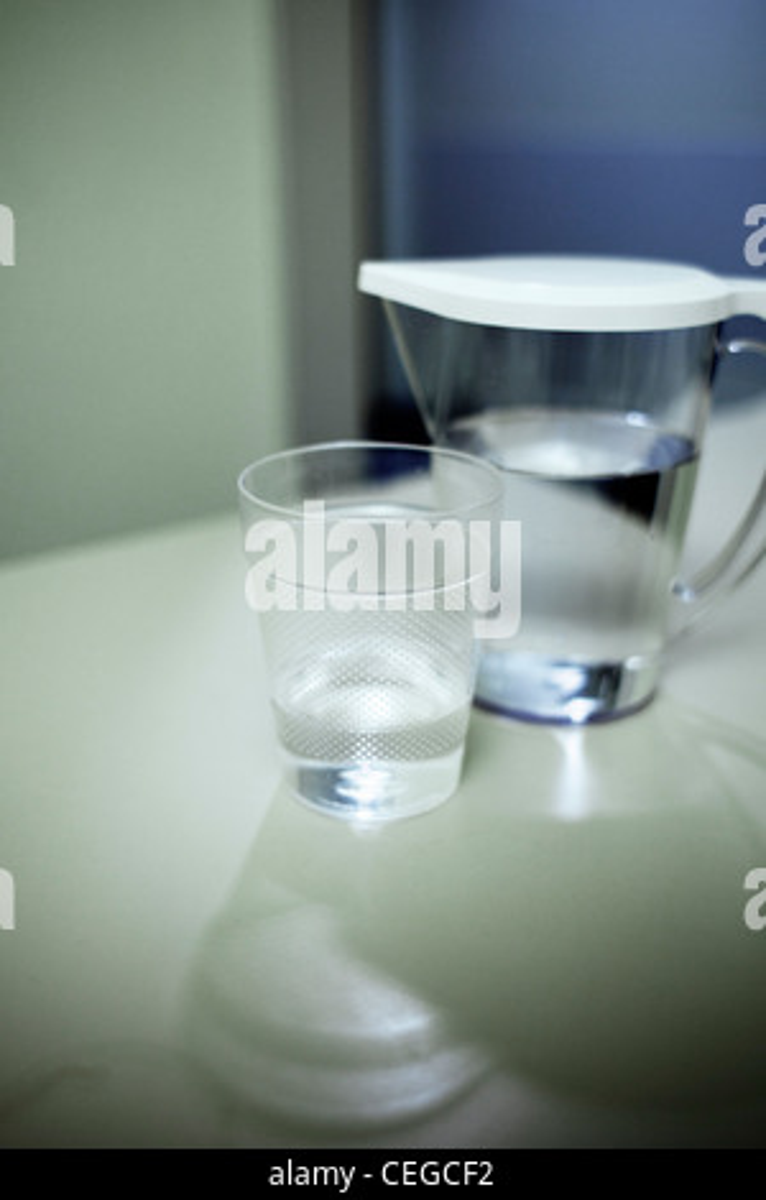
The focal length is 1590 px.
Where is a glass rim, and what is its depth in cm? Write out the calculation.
Position in the image: (374, 448)
Opposite edges: (238, 478), (501, 478)
Size in the image = 501 − 238 = 263 px
Actual size ≈ 7.7 cm
Distance = focal length × actual size ÷ size in the image = 1590 × 7.7 ÷ 263 = 46.6 cm
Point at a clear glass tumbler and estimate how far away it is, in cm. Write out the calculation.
Position in the image: (368, 616)
Opposite edges: (366, 442), (374, 820)
Size in the image = √((374 − 366)² + (820 − 442)²) = 378 px
Actual size ≈ 11.0 cm
Distance = focal length × actual size ÷ size in the image = 1590 × 11.0 ÷ 378 = 46.3 cm
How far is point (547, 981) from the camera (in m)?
0.407
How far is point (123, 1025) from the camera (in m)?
0.395
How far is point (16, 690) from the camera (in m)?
0.534
